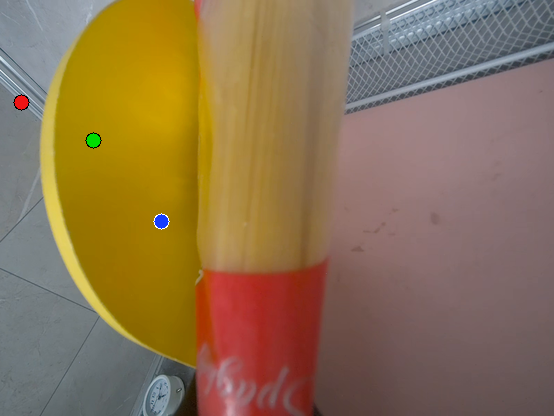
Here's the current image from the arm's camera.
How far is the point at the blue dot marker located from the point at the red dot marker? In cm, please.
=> 60.8 centimetres
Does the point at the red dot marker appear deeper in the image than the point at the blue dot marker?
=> Yes
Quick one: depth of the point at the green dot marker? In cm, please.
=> 7.7 centimetres
